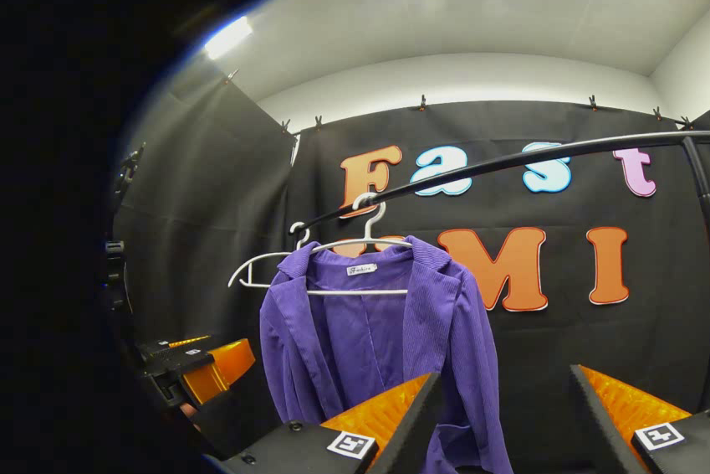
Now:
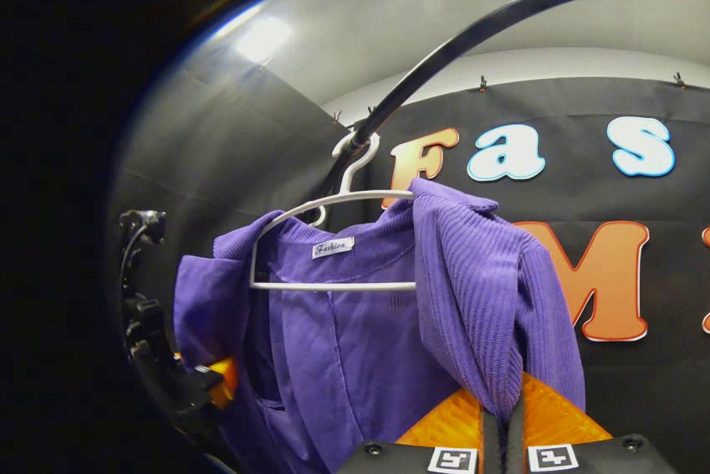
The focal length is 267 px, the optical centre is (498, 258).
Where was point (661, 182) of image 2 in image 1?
[558, 196]
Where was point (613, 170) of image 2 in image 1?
[522, 187]
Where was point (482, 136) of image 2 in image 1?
[422, 155]
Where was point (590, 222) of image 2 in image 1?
[504, 228]
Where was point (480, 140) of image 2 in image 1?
[420, 159]
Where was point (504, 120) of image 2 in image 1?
[440, 141]
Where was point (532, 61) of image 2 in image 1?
[465, 72]
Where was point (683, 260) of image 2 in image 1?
[573, 253]
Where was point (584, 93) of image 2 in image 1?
[507, 118]
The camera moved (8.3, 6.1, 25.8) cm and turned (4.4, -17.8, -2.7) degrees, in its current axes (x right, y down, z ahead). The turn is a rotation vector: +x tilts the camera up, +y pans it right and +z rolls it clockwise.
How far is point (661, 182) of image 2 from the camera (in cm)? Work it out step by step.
Match in image 1: (558, 196)
Lens distortion: too large to triangulate
Estimated depth ~ 59.7 cm
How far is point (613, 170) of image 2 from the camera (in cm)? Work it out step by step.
Match in image 1: (522, 187)
Lens distortion: too large to triangulate
Estimated depth ~ 64.6 cm
